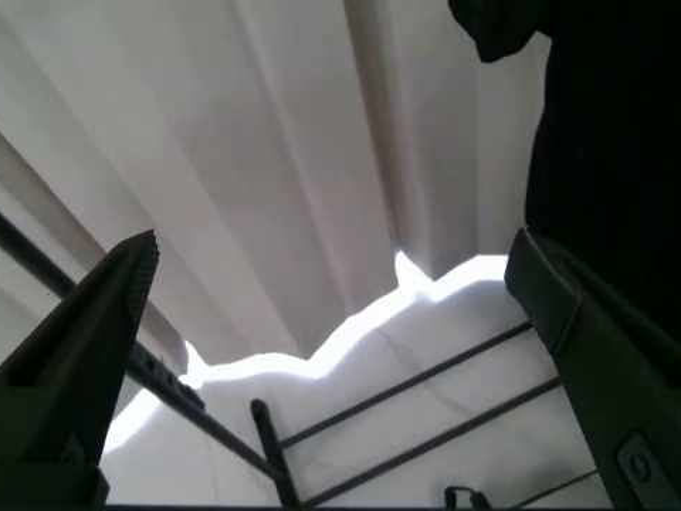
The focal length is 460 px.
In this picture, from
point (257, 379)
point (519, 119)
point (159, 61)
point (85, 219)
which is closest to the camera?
point (159, 61)

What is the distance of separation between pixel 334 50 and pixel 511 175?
541 millimetres

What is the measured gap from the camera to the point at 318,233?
0.929 metres

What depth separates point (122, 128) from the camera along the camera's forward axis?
61.8cm

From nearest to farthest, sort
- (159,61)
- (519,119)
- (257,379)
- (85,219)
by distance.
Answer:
1. (159,61)
2. (85,219)
3. (519,119)
4. (257,379)

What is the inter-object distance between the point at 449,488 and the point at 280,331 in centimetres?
47.9

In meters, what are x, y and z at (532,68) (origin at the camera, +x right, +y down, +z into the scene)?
(0.346, -0.339, 0.867)

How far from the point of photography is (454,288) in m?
1.210

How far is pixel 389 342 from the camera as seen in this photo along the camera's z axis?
3.821 feet

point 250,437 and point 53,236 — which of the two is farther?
point 250,437

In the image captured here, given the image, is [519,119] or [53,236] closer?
[53,236]

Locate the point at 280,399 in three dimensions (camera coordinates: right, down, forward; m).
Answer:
(-0.151, 0.355, 1.117)

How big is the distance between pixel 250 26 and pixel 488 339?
0.867 meters

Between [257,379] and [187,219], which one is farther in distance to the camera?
[257,379]

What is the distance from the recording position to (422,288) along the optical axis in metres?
1.212

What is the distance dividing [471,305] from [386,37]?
2.280 feet

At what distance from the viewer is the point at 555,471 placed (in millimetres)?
953

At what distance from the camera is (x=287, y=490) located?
973 mm

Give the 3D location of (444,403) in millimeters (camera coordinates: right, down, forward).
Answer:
(232, 337, 1063)

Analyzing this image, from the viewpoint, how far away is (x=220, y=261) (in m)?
0.869

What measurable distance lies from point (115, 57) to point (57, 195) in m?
0.245

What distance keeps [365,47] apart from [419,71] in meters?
0.109

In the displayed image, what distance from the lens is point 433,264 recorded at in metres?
1.193
